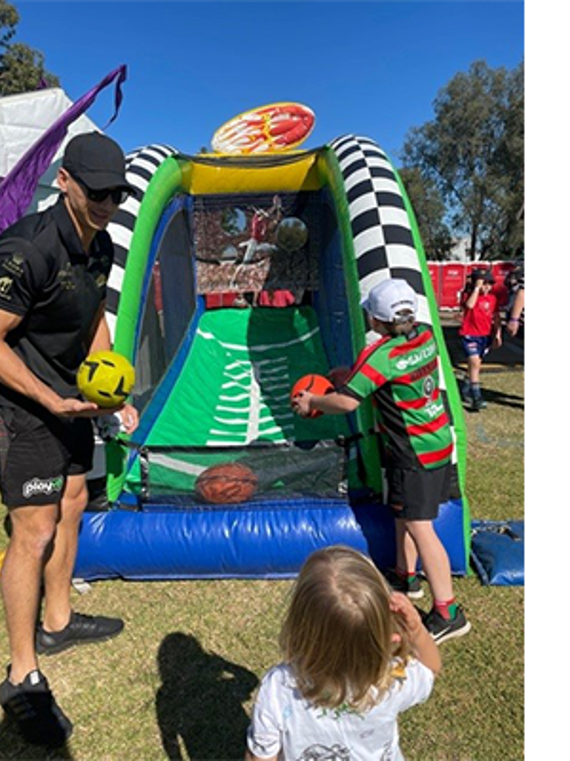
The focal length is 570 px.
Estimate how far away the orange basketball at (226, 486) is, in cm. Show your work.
Opposite edges: (195, 483), (257, 483)
True size ≈ 32.3 cm
Size in the image = 257 − 195 = 62 px
Depth = focal length × true size / size in the image = 570 × 32.3 / 62 = 297.0 cm
